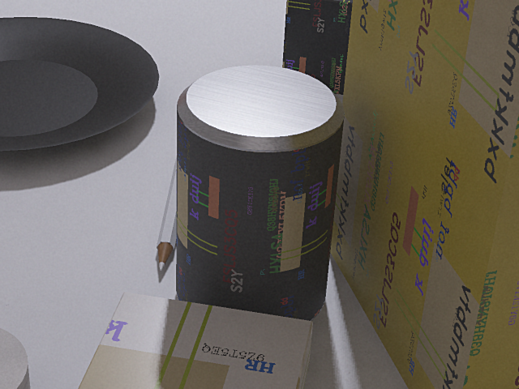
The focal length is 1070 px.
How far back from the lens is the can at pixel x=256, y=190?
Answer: 0.453 m
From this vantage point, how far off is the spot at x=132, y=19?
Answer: 0.797 m
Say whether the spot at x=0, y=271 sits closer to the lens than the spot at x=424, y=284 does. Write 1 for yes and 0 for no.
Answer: 0
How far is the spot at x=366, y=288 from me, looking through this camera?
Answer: 0.516 m
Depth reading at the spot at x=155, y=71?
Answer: 0.690 m
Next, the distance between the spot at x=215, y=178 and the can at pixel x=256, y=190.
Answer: 0.018 m
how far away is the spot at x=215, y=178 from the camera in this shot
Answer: 0.456 m
